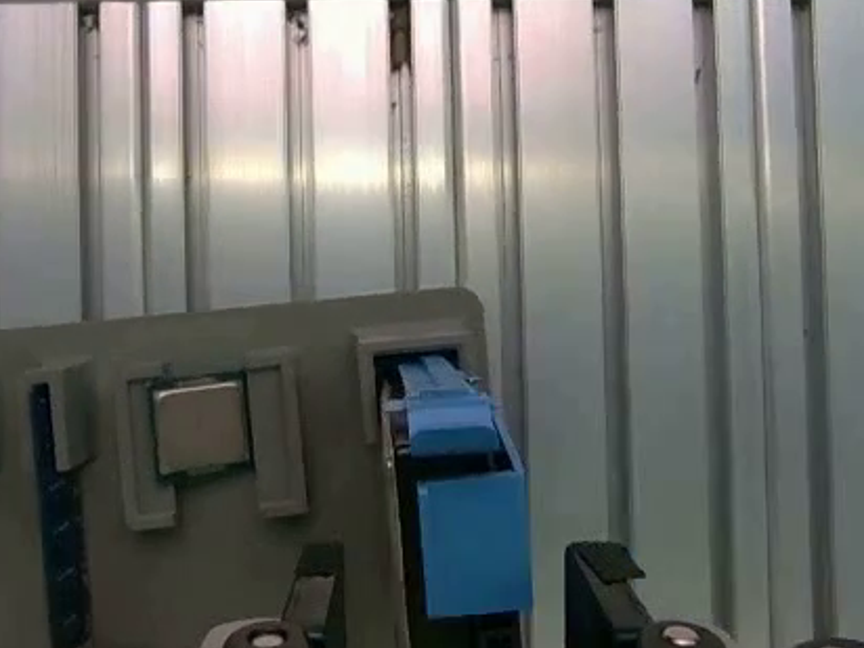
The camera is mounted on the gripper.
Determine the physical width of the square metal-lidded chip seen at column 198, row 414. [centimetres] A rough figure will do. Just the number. 3
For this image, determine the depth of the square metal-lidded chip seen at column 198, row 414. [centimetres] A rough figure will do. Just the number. 30
